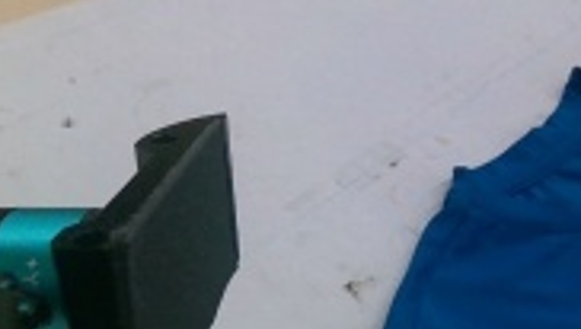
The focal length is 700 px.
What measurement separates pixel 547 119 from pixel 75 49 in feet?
0.820

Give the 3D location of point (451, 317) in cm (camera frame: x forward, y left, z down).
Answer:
(25.6, -6.1, 5.8)

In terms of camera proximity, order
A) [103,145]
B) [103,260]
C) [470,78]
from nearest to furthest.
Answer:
[103,260]
[103,145]
[470,78]

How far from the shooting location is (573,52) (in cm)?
40.6

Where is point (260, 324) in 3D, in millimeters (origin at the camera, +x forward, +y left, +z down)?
(258, 10, 58)

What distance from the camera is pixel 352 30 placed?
410 millimetres

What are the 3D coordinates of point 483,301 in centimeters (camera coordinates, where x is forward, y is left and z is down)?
(26.3, -7.6, 5.4)

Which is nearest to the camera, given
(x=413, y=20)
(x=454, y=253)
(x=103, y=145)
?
(x=454, y=253)

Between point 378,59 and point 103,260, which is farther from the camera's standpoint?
point 378,59

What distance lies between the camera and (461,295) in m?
0.265

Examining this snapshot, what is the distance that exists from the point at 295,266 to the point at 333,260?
0.016m

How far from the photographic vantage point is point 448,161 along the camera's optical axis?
327 millimetres

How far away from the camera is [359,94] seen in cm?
36.4

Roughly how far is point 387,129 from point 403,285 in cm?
10.2

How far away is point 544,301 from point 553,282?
0.012 meters

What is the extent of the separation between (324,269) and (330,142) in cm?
7.7

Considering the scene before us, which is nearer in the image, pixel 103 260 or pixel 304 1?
pixel 103 260

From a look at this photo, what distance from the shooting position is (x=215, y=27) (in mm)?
404

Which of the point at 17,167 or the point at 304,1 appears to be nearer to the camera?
the point at 17,167

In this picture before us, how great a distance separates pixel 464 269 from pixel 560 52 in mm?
196

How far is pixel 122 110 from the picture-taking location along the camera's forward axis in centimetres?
34.6

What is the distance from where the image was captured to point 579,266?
0.277 m

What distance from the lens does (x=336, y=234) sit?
0.956 feet
